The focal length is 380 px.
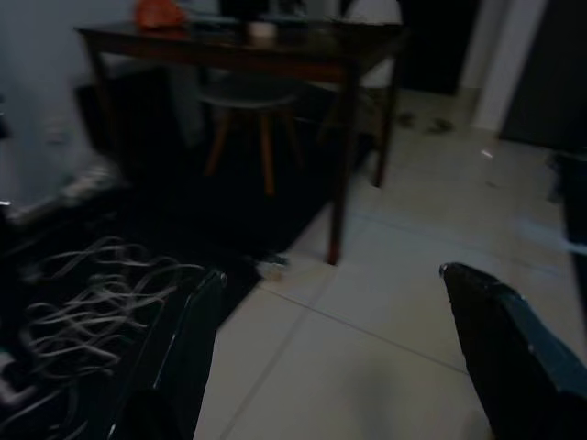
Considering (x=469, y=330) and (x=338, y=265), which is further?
(x=338, y=265)

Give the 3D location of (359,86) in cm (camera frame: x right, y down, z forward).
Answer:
(15.1, -33.0, 92.0)

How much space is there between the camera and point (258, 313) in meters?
1.051

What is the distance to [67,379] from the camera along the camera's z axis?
2.834 ft

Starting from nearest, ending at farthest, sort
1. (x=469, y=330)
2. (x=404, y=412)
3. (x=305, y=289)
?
(x=469, y=330) < (x=404, y=412) < (x=305, y=289)

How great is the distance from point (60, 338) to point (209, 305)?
1063mm

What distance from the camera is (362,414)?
0.835 meters

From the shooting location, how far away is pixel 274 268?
1124 mm

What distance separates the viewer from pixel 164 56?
3.493ft

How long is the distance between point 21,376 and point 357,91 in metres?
1.036

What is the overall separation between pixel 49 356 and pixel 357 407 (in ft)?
2.441

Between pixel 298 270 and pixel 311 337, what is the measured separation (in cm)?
25.0

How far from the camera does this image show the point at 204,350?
96 mm

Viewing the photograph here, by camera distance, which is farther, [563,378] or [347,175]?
[347,175]

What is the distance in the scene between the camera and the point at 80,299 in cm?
104.6

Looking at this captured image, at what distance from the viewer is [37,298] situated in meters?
1.040

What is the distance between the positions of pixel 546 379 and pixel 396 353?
0.966m

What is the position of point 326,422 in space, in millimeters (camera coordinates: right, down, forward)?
(60, 443, 823)

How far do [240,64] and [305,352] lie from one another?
771mm

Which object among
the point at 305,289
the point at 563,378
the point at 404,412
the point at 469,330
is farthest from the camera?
the point at 305,289

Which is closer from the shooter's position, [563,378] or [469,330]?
[563,378]

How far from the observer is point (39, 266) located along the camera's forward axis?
1.112 m

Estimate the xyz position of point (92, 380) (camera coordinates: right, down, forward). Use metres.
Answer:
(-0.480, 0.372, 0.867)
